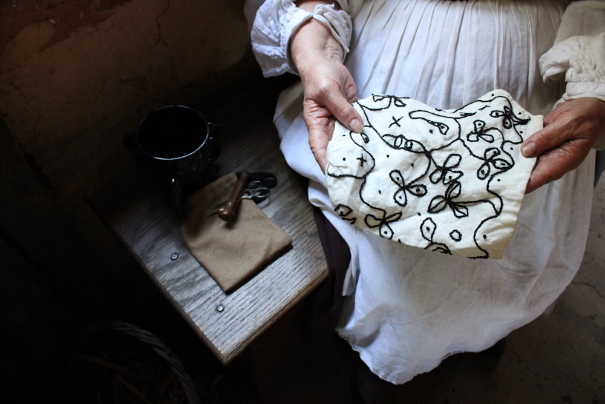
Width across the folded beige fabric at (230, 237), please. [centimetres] The folded beige fabric at (230, 237): about 14.0 centimetres.
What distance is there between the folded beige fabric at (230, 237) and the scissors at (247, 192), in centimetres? Estimated: 8.4 centimetres.
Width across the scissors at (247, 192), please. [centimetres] I'd estimate 4.6 centimetres.
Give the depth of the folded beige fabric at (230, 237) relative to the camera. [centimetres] Roughly 88.9 centimetres.
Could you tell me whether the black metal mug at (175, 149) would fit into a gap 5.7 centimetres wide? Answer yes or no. No.
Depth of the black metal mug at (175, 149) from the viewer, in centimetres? About 93.8 centimetres.
